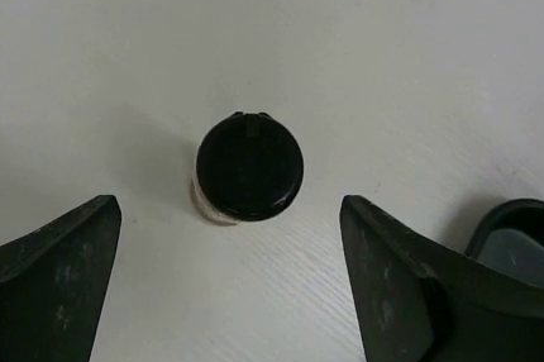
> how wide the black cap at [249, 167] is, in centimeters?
4.1 cm
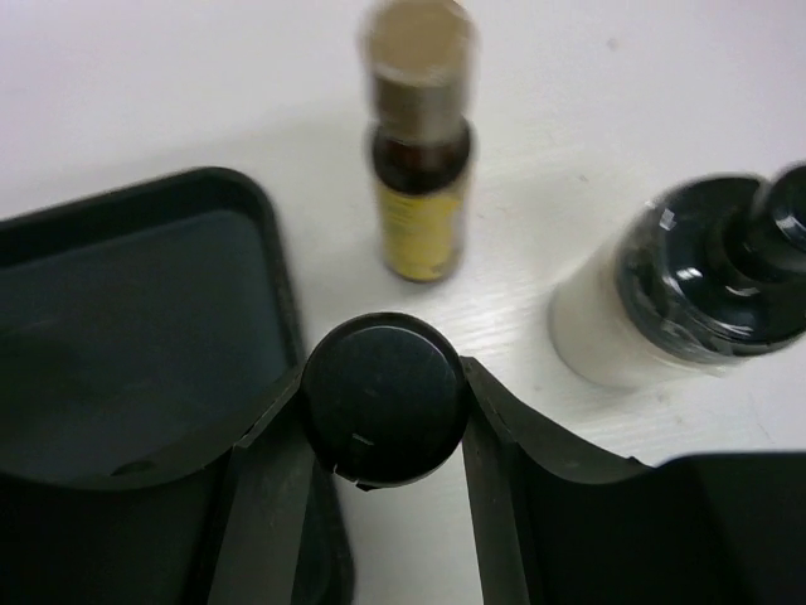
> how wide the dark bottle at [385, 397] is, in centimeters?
4.1 cm
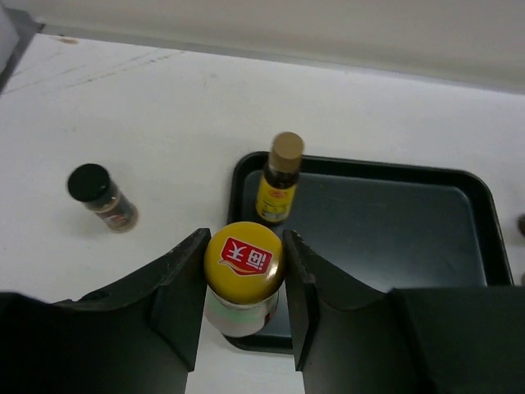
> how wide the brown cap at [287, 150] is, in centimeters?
2.6 cm
